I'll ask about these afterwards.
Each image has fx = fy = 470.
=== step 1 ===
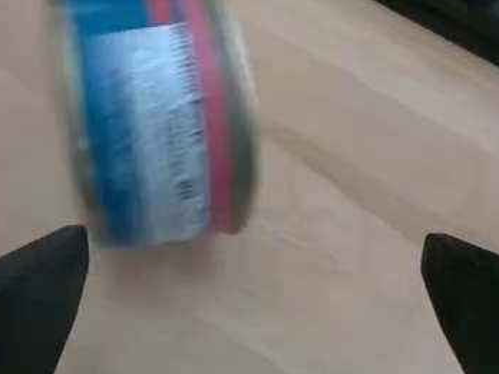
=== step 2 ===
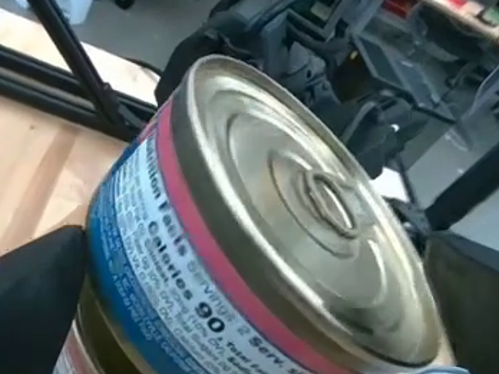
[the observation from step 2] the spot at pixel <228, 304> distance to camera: 86mm.
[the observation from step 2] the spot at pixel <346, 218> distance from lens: 120mm.
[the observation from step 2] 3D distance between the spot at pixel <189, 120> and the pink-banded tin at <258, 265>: 31mm.
